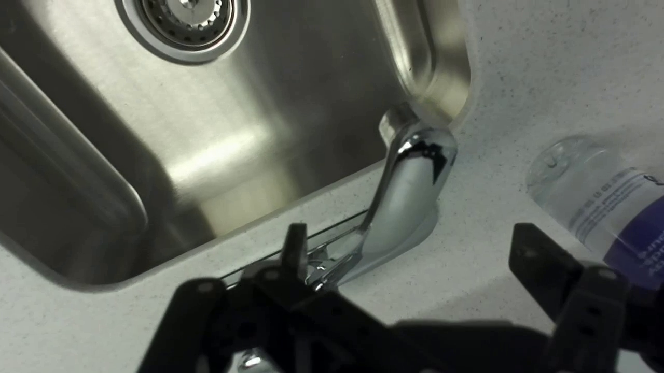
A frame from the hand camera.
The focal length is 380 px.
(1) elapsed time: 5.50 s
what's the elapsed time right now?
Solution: 5.50 s
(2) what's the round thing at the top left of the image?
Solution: a sink drain strainer
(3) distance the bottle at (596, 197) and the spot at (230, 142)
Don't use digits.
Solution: Fourteen inches.
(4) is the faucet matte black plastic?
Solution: No, the faucet is shiny silver metal.
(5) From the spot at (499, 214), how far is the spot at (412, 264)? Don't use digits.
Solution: Four inches.
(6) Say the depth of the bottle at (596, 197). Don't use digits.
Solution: Twelve inches.
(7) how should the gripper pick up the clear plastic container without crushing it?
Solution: light grip around its body
